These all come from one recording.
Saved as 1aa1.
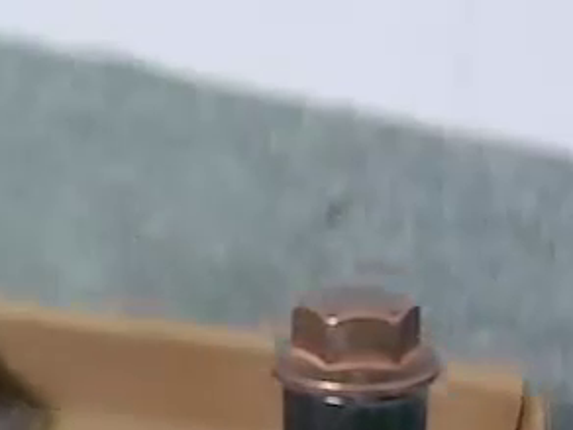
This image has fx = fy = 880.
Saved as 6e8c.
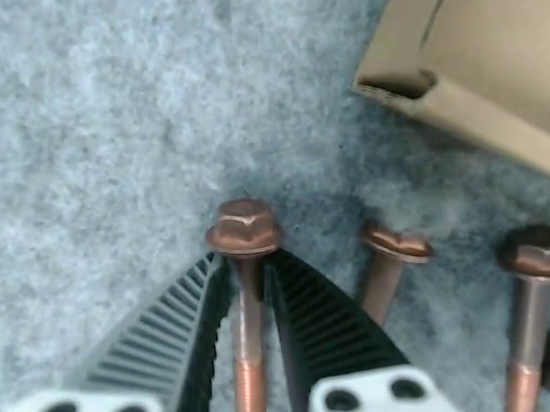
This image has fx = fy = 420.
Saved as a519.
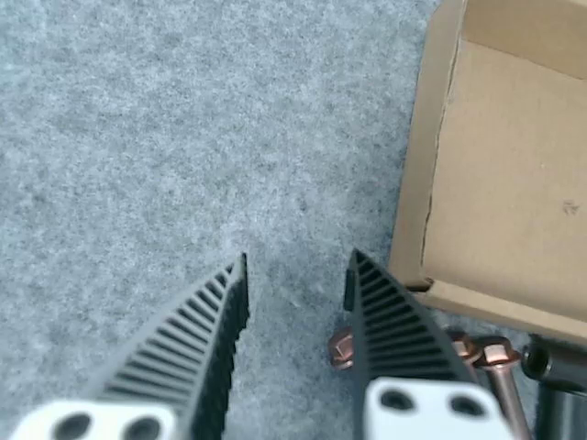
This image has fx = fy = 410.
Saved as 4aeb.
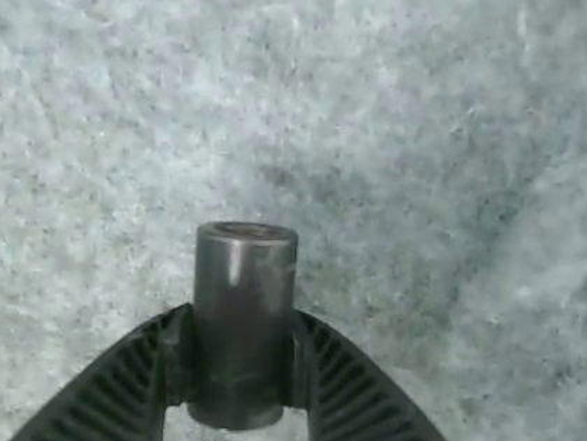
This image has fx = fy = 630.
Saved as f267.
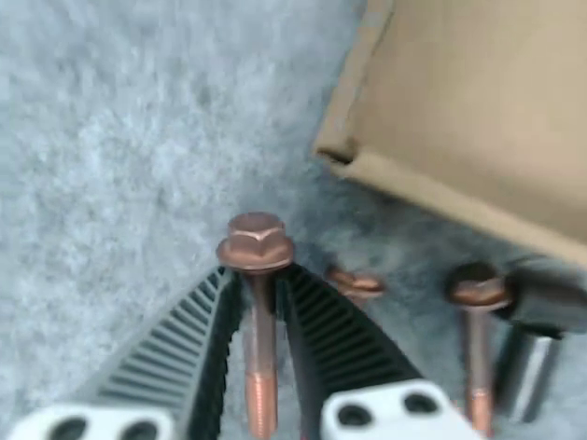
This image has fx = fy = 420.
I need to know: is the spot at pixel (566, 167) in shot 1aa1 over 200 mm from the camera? yes
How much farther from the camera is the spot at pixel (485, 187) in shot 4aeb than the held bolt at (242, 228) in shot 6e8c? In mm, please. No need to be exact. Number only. 32
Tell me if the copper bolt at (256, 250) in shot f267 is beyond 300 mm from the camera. no
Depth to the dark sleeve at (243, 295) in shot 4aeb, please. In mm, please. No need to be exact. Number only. 110
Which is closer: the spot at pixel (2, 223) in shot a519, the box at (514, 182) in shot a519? spot at pixel (2, 223) in shot a519
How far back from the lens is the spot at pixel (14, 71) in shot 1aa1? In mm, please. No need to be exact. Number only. 404
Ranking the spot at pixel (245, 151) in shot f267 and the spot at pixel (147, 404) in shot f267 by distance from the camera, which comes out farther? spot at pixel (245, 151) in shot f267
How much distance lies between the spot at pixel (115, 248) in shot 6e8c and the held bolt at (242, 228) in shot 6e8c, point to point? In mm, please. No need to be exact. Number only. 42
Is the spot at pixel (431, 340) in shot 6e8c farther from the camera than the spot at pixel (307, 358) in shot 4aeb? yes
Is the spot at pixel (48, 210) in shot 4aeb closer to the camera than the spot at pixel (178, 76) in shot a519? yes
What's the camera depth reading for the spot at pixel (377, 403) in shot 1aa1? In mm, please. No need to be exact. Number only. 97
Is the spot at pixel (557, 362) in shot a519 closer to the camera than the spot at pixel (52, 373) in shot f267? no
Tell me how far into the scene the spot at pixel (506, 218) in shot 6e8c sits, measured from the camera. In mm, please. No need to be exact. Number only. 128
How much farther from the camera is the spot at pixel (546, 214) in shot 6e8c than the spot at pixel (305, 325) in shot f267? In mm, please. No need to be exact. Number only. 29
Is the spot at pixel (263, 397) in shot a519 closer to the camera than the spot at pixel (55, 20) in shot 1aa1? yes
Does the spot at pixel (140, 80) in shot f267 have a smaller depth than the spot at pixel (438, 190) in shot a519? yes
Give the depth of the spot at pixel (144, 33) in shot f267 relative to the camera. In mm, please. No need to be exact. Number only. 127
